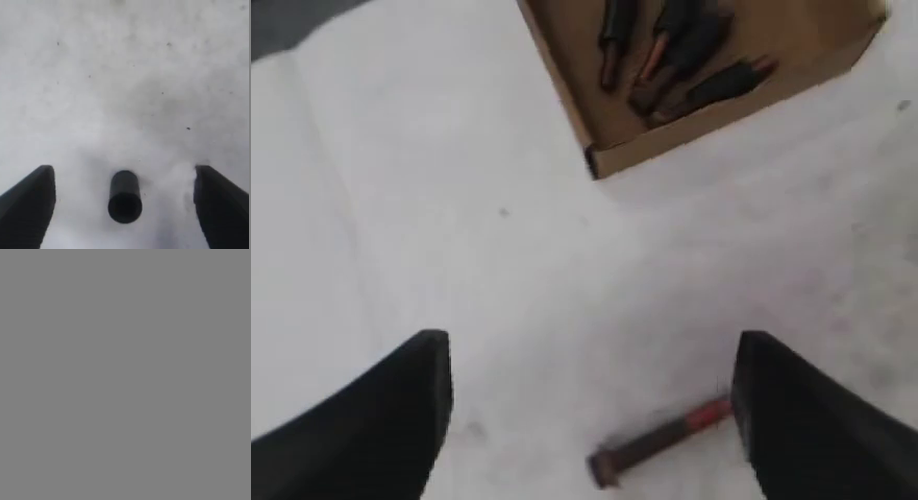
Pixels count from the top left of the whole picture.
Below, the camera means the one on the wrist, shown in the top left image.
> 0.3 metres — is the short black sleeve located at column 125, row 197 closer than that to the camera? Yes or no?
yes
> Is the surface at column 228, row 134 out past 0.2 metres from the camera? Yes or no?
no
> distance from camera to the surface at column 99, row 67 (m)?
0.146 metres
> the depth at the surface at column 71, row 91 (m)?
0.149 metres
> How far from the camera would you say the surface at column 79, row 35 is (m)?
0.142 metres
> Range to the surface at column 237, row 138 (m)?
0.156 metres
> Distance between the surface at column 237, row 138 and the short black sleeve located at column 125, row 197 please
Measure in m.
0.077 metres
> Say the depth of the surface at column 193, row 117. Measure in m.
0.153 metres
